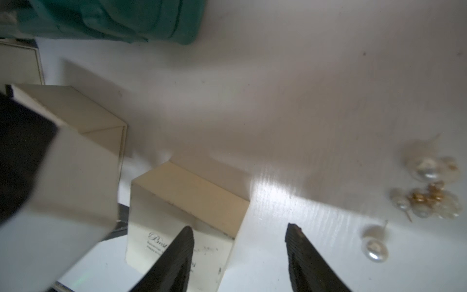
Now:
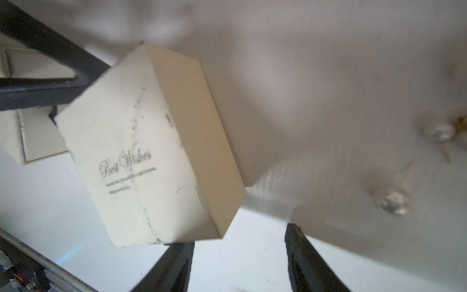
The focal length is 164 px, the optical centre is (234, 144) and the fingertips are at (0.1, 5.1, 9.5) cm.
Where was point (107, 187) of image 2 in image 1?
[147, 243]
